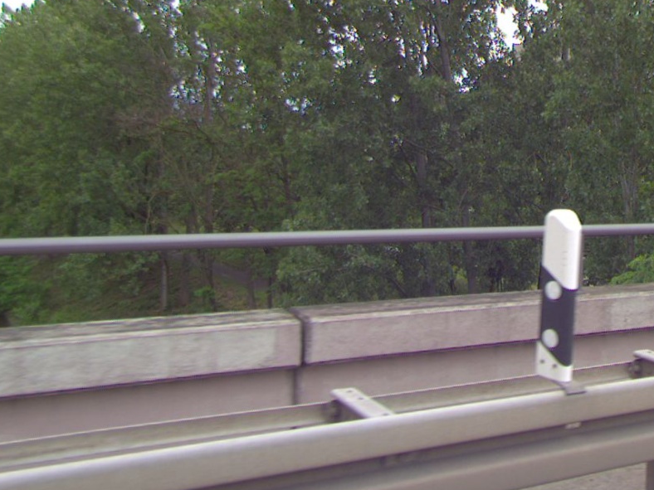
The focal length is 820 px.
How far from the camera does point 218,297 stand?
51172mm

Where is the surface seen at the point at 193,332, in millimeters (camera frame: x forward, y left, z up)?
(47863, 6950, -4542)

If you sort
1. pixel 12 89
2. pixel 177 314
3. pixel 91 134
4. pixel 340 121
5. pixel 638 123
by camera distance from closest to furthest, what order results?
pixel 638 123
pixel 340 121
pixel 91 134
pixel 177 314
pixel 12 89

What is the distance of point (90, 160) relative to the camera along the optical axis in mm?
46201

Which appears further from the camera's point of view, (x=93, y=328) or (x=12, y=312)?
(x=12, y=312)

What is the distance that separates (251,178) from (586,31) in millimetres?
23414

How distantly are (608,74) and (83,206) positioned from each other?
37.0m

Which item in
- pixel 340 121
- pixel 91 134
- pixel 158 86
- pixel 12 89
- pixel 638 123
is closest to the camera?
pixel 638 123

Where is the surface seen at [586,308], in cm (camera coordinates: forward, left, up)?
(1720, -559, -135)

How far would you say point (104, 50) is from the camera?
46.3 meters

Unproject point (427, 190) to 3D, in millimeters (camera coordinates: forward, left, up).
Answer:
(28260, -3474, 1813)

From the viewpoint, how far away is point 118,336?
52.4 meters

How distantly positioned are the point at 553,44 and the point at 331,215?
26.6ft

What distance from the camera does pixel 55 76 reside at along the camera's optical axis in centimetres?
4814

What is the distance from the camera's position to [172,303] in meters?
53.1

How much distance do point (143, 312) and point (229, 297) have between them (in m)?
6.17

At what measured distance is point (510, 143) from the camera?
21.4 m

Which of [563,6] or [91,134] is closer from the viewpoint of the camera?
[563,6]

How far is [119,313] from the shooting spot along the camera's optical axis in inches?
2207

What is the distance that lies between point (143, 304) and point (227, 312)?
30.1ft

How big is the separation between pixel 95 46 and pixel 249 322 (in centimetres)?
1764

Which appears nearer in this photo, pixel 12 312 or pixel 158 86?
pixel 158 86

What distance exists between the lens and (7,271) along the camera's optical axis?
214ft
